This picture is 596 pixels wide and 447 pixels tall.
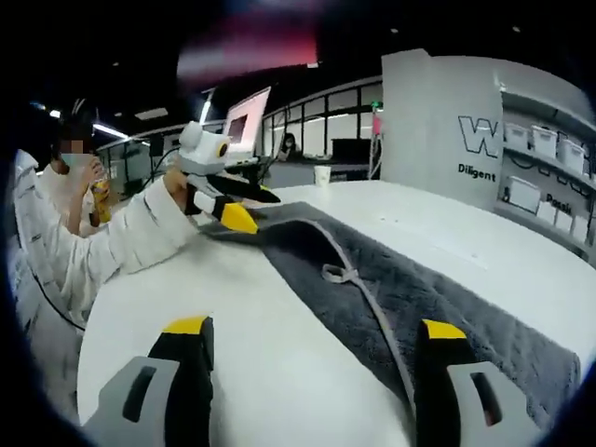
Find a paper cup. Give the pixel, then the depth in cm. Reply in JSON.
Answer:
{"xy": [322, 175], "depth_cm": 79.6}

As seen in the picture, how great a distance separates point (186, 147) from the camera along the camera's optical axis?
23.2 centimetres

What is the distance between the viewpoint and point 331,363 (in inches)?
5.28

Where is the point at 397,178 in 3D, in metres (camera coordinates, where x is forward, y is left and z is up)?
(2.549, -1.254, 0.769)

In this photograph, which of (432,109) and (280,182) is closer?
(432,109)

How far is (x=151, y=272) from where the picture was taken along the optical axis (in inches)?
9.15

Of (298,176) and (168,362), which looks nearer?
(168,362)

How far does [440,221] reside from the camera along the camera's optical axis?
457mm

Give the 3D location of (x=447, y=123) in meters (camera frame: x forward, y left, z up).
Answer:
(1.754, -1.748, 1.378)

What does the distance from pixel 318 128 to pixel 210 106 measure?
3280mm

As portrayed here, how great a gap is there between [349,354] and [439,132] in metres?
2.767

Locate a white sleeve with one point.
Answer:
(129, 242)

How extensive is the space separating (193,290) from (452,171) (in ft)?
8.985

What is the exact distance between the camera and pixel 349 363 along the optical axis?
0.133 metres

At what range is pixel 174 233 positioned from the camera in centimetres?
26.5

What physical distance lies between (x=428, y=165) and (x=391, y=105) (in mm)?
1005

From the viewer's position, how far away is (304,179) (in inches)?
100.13

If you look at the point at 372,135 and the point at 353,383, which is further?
the point at 372,135

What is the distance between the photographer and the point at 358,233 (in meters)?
0.242
